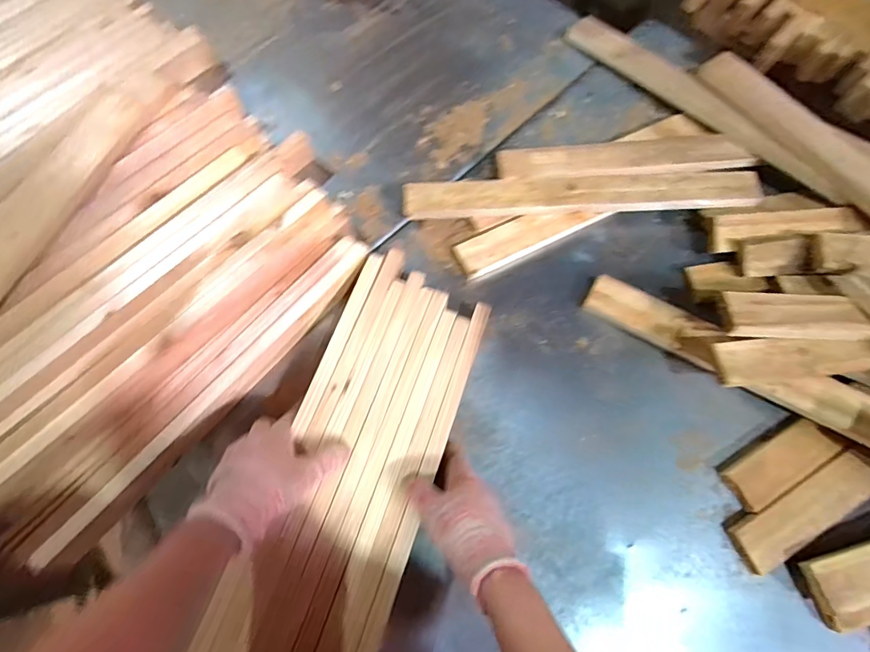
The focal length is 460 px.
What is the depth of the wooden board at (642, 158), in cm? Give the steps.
Edge pixels: (496, 165), (749, 152)
True size ≈ 37.7 cm
Size in pixels = √((749 - 496)² + (165 - 152)²) = 253 px
Depth = focal length · true size / size in pixels = 460 · 37.7 / 253 = 68.5 cm
